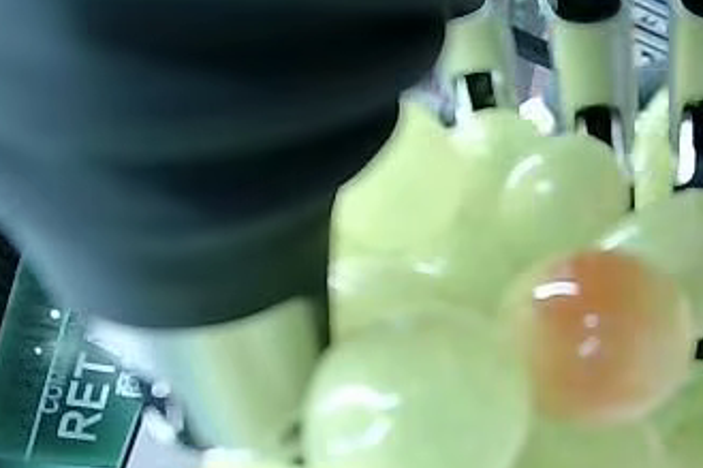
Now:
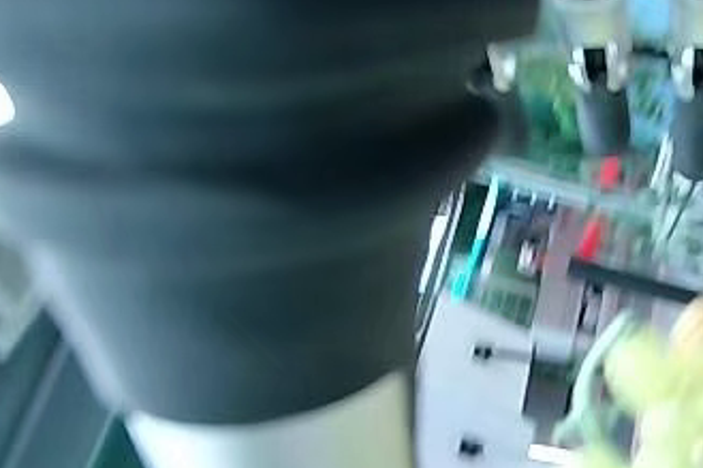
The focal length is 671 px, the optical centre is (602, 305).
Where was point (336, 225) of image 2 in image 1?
on the gripper
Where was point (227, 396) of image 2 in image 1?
on the gripper
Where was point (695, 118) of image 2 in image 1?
moved
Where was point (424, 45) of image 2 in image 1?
on the gripper
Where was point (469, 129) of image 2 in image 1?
on the gripper
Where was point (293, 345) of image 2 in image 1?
on the gripper
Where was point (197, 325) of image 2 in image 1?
on the gripper
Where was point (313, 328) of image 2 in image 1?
on the gripper
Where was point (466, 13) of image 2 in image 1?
on the gripper
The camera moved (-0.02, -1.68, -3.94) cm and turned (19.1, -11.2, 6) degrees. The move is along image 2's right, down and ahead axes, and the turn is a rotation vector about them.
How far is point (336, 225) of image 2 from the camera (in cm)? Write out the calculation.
Match in image 1: it moves with the camera, so can't triangulate
Estimated depth ≈ 6.4 cm
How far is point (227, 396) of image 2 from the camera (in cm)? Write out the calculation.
Match in image 1: it moves with the camera, so can't triangulate
Estimated depth ≈ 7.3 cm
